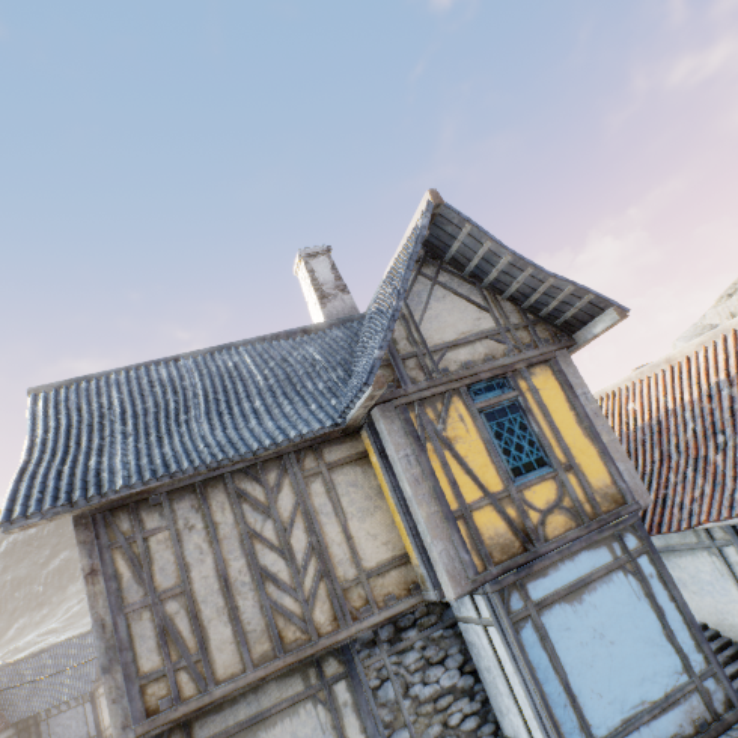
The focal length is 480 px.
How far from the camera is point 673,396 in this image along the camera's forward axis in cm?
1057

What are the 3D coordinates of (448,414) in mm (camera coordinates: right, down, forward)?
(1279, 768, 8009)

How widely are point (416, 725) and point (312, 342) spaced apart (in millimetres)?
7215

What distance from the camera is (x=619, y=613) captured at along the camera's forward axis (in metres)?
7.31

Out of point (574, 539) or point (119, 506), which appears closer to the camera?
point (119, 506)

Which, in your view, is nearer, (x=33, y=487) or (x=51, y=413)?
(x=33, y=487)

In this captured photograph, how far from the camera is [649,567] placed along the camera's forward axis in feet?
25.5

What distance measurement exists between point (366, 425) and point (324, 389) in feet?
4.88

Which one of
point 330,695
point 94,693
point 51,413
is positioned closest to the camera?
point 330,695

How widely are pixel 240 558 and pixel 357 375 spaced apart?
334 centimetres

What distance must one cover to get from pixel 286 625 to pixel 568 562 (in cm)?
431

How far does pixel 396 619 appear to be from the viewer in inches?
309

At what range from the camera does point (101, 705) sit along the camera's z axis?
26890 millimetres

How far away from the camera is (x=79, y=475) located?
6754mm

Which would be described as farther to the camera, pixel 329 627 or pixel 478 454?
pixel 478 454

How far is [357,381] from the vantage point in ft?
24.1

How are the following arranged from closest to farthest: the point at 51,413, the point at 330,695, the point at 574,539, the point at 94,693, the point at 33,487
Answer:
the point at 33,487, the point at 330,695, the point at 574,539, the point at 51,413, the point at 94,693

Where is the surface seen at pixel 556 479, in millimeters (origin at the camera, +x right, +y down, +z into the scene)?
(3054, 1830, 8067)

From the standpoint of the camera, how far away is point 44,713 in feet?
85.0

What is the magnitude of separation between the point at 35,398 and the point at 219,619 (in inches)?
222

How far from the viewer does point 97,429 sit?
25.8 feet

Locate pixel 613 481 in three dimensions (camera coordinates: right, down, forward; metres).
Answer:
(4.11, 1.91, 8.36)

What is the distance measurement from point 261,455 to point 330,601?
95.8 inches
